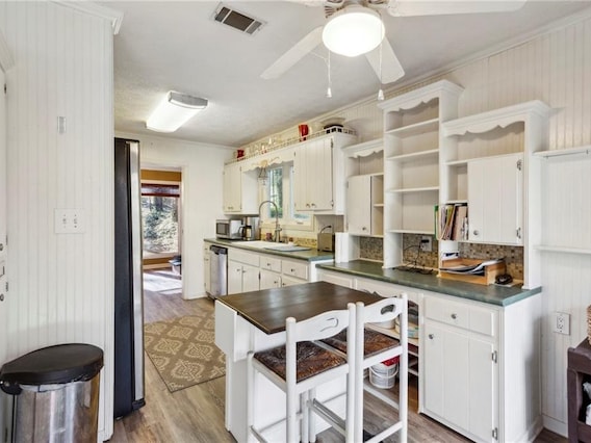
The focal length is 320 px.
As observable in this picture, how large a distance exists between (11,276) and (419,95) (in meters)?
2.86

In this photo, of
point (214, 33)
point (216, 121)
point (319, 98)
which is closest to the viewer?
point (214, 33)

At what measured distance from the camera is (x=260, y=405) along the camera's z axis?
1.81m

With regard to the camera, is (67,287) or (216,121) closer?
(67,287)

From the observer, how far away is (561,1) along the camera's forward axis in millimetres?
1799

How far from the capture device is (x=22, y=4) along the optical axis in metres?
1.71

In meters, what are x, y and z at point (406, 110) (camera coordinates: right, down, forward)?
(1.00, -0.99, 2.88)

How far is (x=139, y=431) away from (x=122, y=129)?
3914 millimetres

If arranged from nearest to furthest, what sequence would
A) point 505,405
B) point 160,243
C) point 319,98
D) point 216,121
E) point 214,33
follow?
point 505,405
point 214,33
point 319,98
point 216,121
point 160,243

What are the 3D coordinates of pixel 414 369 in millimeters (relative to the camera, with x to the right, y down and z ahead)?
(956, 1188, 2575)

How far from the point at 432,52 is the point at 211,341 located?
336 centimetres

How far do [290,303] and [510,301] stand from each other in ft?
4.03

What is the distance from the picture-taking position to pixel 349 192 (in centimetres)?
328

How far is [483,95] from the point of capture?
239cm

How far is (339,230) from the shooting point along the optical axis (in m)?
3.77

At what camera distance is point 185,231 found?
17.1 ft

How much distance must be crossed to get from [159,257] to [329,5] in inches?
333

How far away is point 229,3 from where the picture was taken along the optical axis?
1826mm

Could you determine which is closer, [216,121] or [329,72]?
[329,72]

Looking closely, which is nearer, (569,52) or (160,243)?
(569,52)

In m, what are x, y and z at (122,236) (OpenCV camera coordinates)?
(-1.21, 0.11, 2.26)

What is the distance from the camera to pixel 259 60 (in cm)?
250

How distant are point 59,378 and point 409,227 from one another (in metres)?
2.61
